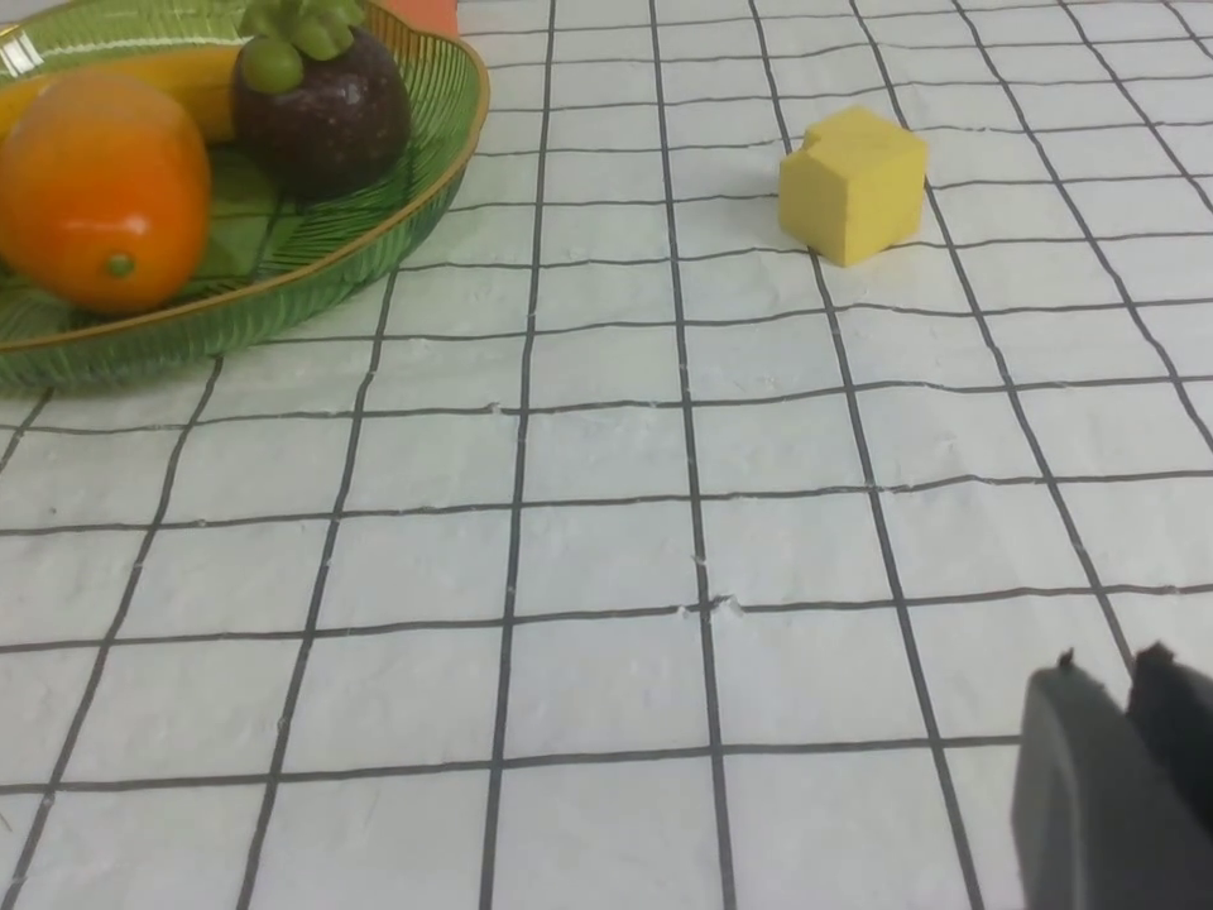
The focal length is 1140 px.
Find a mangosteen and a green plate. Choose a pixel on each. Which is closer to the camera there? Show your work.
Mangosteen: at (321, 96), depth ≈ 40.6 cm
Green plate: at (260, 295), depth ≈ 34.8 cm
Comparison: 34.8 < 40.6
Closer: green plate
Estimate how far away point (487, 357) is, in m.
0.374
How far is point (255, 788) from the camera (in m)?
0.260
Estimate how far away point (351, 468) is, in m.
0.336
